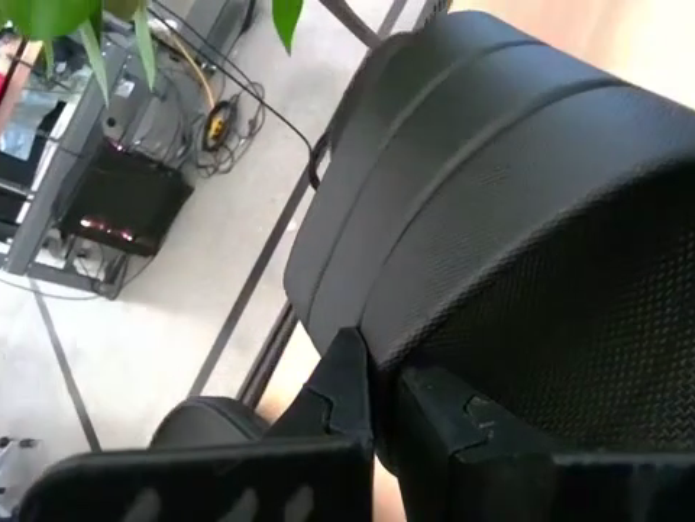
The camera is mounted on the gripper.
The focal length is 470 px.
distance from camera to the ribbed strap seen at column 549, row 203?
about 8 centimeters
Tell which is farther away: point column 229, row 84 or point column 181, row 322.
point column 229, row 84
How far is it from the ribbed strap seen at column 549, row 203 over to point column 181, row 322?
about 214 centimeters
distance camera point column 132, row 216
about 226 centimeters
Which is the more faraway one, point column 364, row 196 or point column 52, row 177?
point column 52, row 177
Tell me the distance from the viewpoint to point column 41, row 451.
about 245 centimeters
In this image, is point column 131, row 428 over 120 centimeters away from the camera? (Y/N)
Y
